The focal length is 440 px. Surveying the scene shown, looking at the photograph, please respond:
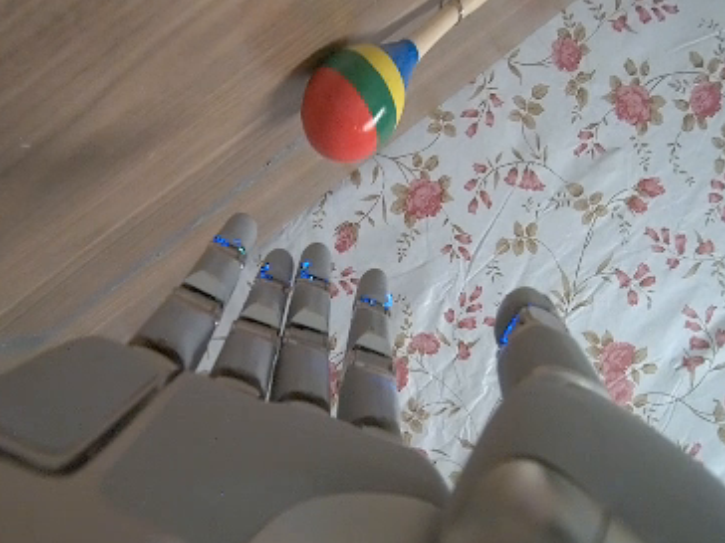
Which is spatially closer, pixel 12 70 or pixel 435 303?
pixel 12 70

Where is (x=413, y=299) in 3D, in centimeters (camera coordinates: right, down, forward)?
(7.2, 3.9, 65.7)

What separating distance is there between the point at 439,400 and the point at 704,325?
40.2 centimetres

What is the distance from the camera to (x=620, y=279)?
0.684 metres

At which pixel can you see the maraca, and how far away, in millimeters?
[351,106], 258 millimeters

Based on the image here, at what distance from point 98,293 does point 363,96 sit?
25.3cm

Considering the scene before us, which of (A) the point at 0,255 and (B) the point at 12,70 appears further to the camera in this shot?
(A) the point at 0,255

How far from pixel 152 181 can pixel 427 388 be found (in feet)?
1.647

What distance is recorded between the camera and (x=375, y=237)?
2.150ft

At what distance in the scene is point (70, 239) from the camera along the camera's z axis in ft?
0.792

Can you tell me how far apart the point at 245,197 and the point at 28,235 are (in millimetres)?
202

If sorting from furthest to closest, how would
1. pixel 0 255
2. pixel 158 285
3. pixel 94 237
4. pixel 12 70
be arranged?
pixel 158 285, pixel 94 237, pixel 0 255, pixel 12 70

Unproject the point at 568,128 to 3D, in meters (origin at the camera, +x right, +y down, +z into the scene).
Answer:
(0.298, -0.191, 0.688)

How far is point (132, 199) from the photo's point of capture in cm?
25.3

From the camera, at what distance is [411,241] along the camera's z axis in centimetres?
66.0

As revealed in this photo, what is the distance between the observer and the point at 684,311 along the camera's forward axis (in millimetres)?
689

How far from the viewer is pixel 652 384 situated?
679 millimetres

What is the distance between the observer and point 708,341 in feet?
2.259
